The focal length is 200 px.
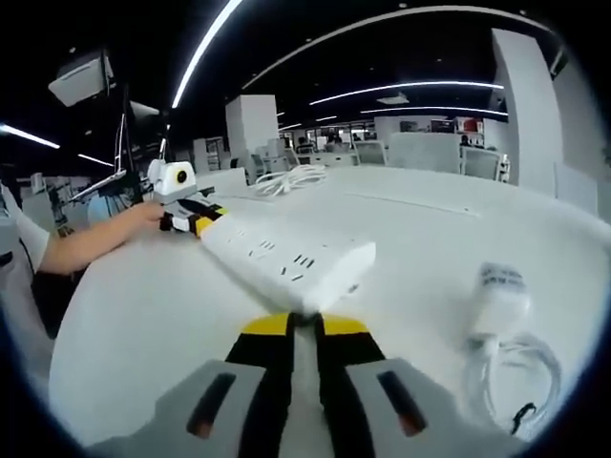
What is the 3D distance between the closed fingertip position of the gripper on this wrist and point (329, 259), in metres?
0.04

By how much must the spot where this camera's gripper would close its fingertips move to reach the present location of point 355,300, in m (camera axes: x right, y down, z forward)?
(0.026, -0.002, 0.011)

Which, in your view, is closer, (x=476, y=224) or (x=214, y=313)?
(x=214, y=313)

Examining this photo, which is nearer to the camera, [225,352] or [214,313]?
[225,352]

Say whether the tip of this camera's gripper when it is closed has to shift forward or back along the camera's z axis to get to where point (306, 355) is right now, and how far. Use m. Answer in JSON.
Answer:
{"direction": "back", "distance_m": 0.029}

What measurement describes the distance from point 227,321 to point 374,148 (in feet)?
8.20

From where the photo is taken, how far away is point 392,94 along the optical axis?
3.84 meters

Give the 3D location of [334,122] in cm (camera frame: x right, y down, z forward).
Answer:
(79.7, -280.0, 482.2)

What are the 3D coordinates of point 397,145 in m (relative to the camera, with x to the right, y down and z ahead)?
(0.576, -0.510, 1.083)

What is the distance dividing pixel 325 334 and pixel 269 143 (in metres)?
4.34

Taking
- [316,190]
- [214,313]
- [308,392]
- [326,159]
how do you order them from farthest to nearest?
[326,159]
[316,190]
[214,313]
[308,392]

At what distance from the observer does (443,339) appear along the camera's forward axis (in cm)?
8.7

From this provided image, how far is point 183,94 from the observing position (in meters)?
3.34

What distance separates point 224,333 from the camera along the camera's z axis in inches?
4.71

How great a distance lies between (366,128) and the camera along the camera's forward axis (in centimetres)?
453.9

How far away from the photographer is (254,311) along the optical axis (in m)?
0.14

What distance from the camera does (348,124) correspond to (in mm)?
4687

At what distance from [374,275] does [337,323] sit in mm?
78

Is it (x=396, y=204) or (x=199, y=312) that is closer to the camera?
(x=199, y=312)

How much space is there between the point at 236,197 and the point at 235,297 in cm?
45.4

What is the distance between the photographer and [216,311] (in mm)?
141

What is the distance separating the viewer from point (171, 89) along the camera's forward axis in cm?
273.0

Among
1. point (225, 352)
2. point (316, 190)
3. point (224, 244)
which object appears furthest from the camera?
point (316, 190)

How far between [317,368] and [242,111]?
16.337ft

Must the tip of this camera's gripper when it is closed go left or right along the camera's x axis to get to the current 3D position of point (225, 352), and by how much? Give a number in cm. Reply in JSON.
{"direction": "left", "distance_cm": 6.2}

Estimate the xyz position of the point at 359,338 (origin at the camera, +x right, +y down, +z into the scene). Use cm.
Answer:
(2.6, 5.2, 8.2)

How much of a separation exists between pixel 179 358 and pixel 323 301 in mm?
110
